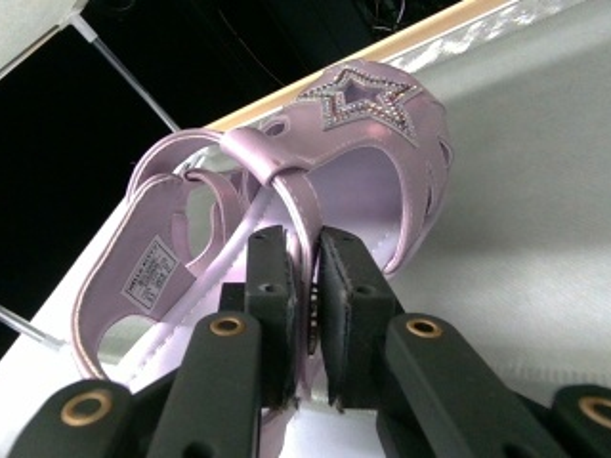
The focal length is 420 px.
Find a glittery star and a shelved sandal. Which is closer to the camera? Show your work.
Glittery star: pixel (361, 96), depth ≈ 13.6 cm
Shelved sandal: pixel (382, 182), depth ≈ 16.3 cm
Depths: 13.6 < 16.3
Closer to the camera: glittery star
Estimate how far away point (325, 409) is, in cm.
16.8
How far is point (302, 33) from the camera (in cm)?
152.2
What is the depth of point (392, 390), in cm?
6.9
